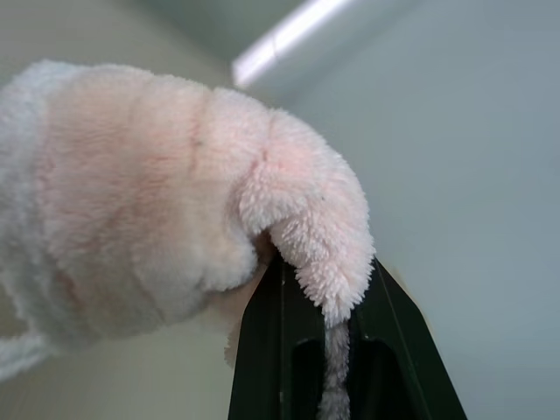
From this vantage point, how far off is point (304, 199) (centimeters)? 6.9
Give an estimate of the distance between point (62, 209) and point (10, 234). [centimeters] 1.4
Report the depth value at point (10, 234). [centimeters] 7.1
